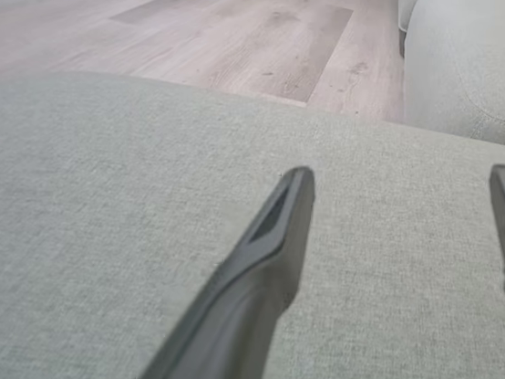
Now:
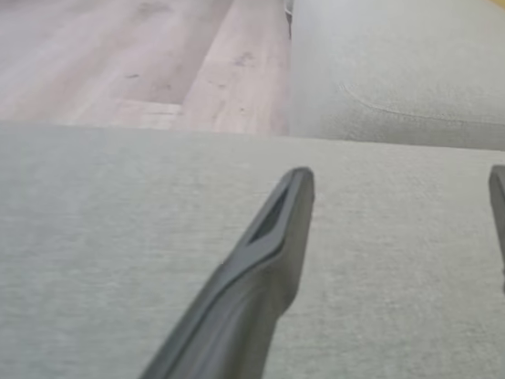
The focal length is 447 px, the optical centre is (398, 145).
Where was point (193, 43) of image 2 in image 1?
[316, 50]
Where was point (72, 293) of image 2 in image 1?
[325, 203]
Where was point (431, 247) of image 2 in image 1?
out of view
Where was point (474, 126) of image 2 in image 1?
out of view
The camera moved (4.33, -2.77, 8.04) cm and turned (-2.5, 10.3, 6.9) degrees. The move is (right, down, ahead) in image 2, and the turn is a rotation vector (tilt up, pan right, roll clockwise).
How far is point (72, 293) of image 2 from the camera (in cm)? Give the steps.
Match in image 1: (325, 203)
Lens distortion: too large to triangulate
Depth by eye ≈ 17.2 cm
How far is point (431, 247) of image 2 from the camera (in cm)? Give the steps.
Match in image 1: out of view, so can't triangulate
Depth by eye ≈ 23.8 cm
